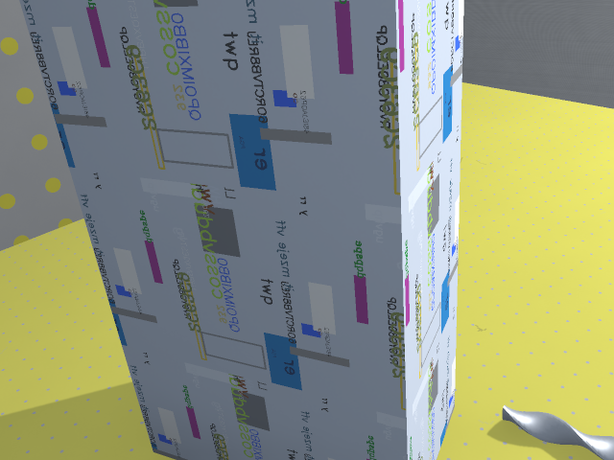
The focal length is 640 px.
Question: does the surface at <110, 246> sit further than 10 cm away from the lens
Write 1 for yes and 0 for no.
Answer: 1

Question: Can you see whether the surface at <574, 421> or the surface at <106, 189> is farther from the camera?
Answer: surface at <574, 421>

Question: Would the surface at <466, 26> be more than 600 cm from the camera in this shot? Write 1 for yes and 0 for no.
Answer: 0

